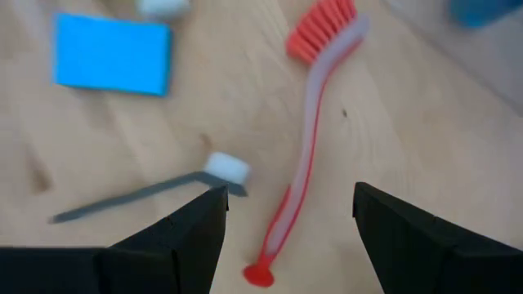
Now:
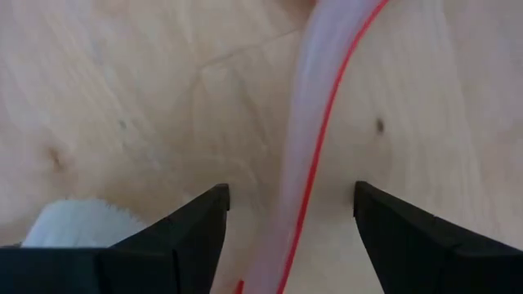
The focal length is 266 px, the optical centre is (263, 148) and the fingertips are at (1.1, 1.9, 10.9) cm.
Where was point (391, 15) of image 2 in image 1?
[344, 69]
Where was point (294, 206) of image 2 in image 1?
[308, 150]
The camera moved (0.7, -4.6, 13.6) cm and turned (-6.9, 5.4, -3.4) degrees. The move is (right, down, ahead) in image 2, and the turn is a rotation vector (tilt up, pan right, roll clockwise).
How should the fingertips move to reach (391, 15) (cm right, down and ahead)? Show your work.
In image 1: (344, 69)
Lens distortion: small
Without the rotation = (344, 69) rotated by (6.9, -5.4, 3.4) degrees = (326, 40)
Parallax in x = 326 − 391 = -65 px
Pixels from centre = 326 − 263 = 63 px
Depth = (focal length × move right − pixels from centre × move ahead) ÷ parallax = (266 × 0.7 − 63 × 13.6) ÷ (-65) = (186.2 − 856.8) ÷ (-65) = -670.6 ÷ (-65) = 10.3 cm
Right of the camera = (x − centre x) × depth ÷ focal length = (391 − 263) × 10.3 ÷ 266 = 5.0 cm
Down from the camera = (y − centre y) × depth ÷ focal length = (15 − 148) × 10.3 ÷ 266 = -5.2 cm
From the fingertips = (right, down, depth) − fingertips = (5.0, -5.2, 10.3) − (1.1, 1.9, 10.9) = (3.9, -7.1, -0.6) cm
Between the fingers? no
